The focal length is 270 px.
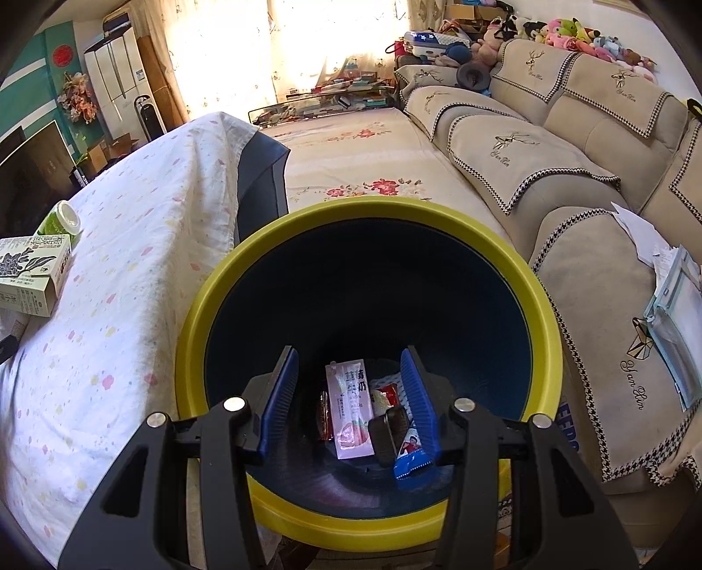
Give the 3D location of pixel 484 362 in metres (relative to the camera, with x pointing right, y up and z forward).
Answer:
(0.107, -0.059, 0.187)

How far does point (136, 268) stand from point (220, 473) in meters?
0.144

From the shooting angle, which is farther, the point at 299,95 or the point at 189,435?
the point at 299,95

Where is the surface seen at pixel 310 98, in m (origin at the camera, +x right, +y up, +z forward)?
(-0.332, 1.678, 1.961)

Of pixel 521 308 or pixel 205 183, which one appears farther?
pixel 205 183

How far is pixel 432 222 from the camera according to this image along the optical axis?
0.197m

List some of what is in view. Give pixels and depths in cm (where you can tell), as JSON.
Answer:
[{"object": "green-capped bottle", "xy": [59, 222]}, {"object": "beige sofa", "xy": [549, 154], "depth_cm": 62.2}, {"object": "carton", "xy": [31, 272]}, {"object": "blue wrapper", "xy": [410, 456]}, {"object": "yellow-rimmed bin", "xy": [544, 316], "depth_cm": 12.7}, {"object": "pink sachet", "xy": [351, 404]}]

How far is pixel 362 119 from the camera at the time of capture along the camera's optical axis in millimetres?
1753

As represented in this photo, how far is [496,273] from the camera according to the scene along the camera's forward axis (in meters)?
0.169

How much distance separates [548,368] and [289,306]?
0.676ft

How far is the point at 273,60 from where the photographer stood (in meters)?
1.805

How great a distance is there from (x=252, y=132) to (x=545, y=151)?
0.883 m

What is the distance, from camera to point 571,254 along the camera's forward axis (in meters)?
0.472

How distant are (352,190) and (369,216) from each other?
0.956 metres

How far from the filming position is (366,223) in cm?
21.6

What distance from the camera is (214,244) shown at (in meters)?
0.226

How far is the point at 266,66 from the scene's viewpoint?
6.045 ft

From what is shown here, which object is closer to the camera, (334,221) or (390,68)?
(334,221)
